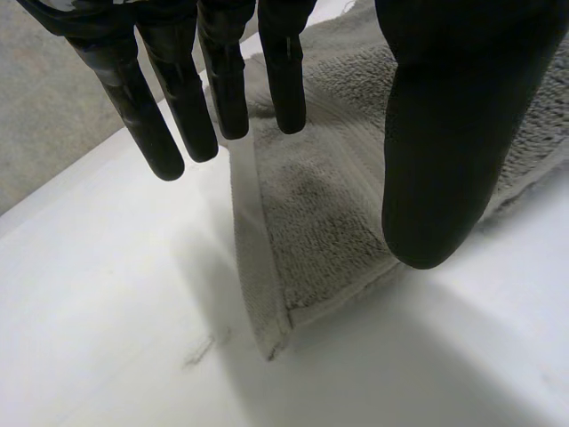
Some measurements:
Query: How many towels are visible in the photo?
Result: One towel
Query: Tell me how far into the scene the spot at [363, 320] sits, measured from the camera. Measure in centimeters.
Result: Maybe 13.9 centimeters.
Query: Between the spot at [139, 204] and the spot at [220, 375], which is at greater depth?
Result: I think the spot at [139, 204].
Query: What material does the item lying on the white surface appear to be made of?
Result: Grey terry cloth fabric
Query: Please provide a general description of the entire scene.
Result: A grey towel lies on a smooth white surface, with one of its corners pointing toward the bottom of the view. Black gripper fingers extend downward from the top of the image, partly covering the towel. A speckled, greyish-brown surface is visible in the upper left.
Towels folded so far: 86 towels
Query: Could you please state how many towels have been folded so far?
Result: So far, 86 towels have been folded.
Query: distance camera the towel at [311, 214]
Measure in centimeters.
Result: 18.9 centimeters, roughly.
